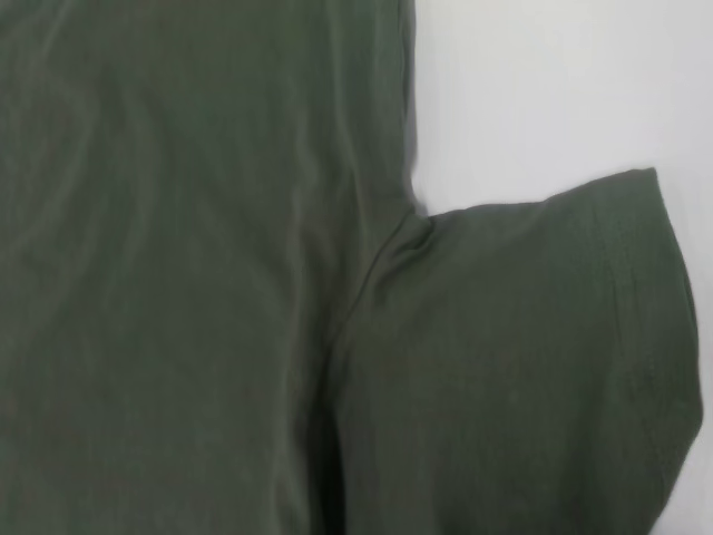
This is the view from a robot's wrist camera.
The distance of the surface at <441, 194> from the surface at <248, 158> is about 0.095 m.
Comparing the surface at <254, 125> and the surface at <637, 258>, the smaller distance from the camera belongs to the surface at <637, 258>.
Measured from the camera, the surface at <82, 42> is 0.382 m away.
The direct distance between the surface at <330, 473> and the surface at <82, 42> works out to 0.287 m.
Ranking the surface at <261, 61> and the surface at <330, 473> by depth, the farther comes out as the surface at <261, 61>.
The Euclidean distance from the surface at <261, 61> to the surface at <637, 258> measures 0.192 m.
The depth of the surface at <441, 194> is 0.252 m.
